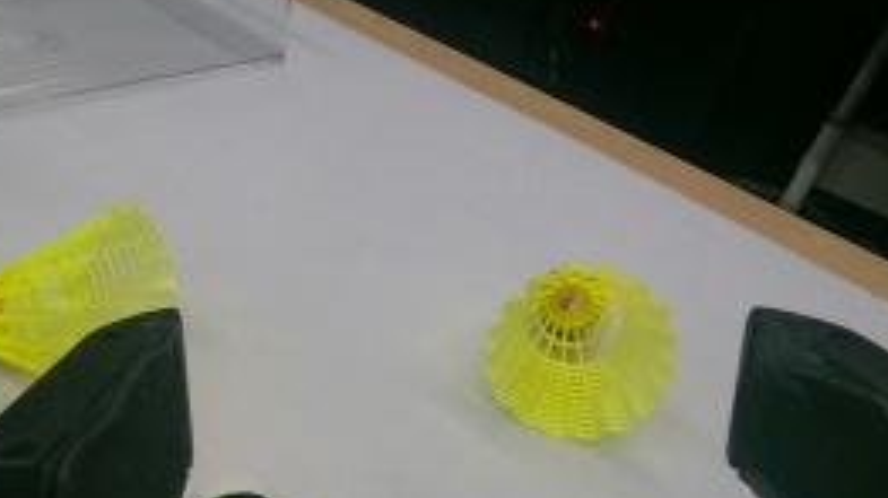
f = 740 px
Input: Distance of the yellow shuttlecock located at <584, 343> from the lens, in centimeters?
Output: 27.3 centimeters
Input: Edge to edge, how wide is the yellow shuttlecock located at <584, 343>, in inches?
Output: 2.5 inches
